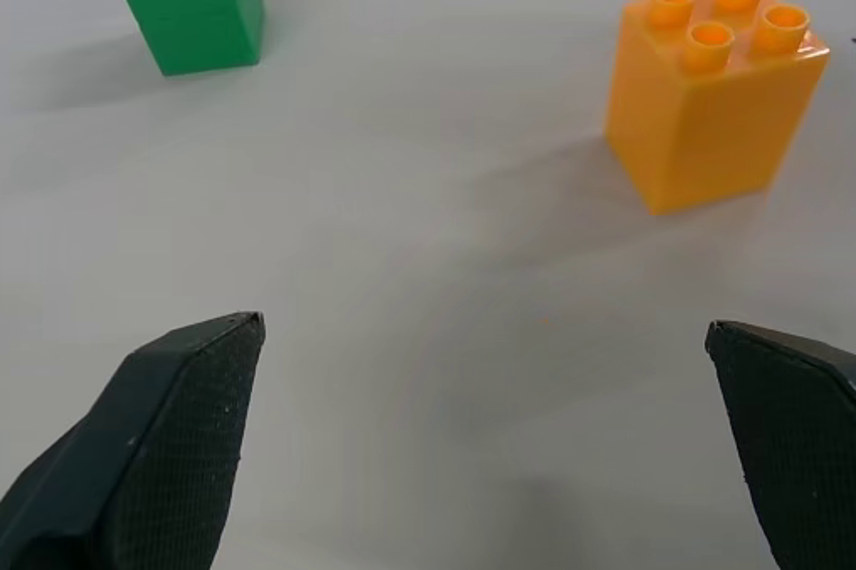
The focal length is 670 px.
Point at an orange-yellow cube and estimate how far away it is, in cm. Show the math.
Location: (715, 86)
Edges: (606, 113), (828, 58)
Span in pixels = sqrt((828 - 606)**2 + (113 - 58)**2) = 229 px
Real span ~ 5.3 cm
Depth = focal length * real span / span in pixels = 670 * 5.3 / 229 = 15.5 cm
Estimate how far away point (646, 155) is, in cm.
16.4
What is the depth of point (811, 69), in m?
0.144
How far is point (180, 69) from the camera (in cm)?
21.9
